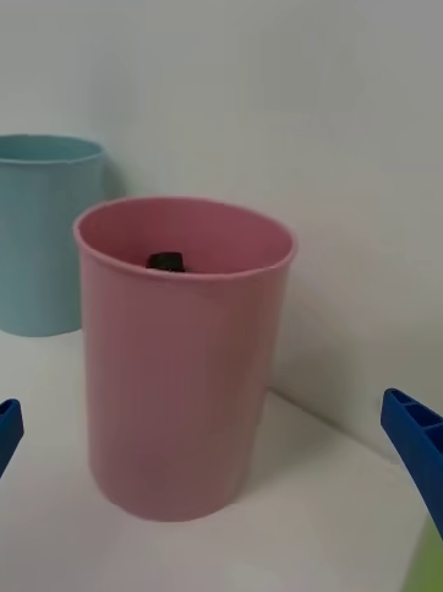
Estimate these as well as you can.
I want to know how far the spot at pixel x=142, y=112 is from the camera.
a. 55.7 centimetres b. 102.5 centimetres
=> a
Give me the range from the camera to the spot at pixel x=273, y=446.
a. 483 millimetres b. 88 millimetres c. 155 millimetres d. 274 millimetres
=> a
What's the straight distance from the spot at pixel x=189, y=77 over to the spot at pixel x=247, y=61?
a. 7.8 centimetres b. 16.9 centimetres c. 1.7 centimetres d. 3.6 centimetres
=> a
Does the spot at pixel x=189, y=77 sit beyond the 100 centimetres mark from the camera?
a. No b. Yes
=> a
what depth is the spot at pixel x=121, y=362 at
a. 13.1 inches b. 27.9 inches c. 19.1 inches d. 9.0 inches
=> a
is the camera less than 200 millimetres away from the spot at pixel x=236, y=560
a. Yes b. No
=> b
